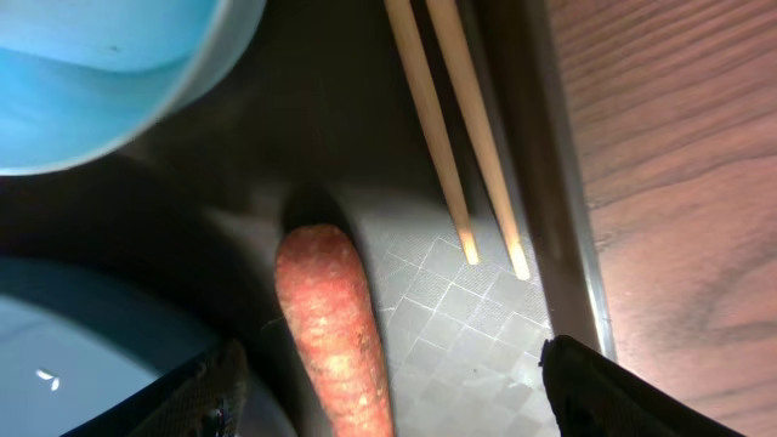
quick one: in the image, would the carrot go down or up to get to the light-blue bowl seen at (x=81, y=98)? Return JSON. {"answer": "up"}
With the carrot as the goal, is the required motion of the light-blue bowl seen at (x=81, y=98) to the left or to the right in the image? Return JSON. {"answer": "right"}
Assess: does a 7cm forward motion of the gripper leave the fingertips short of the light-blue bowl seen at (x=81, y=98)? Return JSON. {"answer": false}
